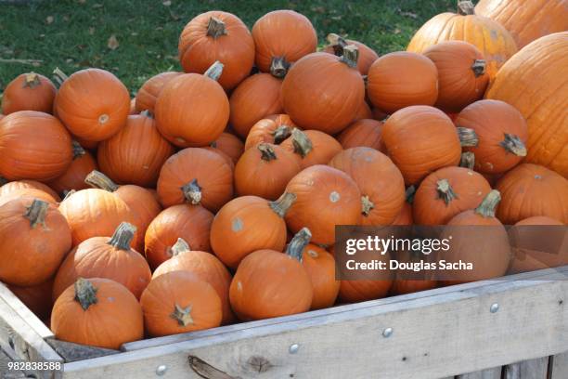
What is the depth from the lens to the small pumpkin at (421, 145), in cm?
261.9
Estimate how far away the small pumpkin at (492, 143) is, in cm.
274.4
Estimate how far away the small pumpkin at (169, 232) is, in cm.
244.9
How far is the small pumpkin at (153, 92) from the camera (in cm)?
302.5
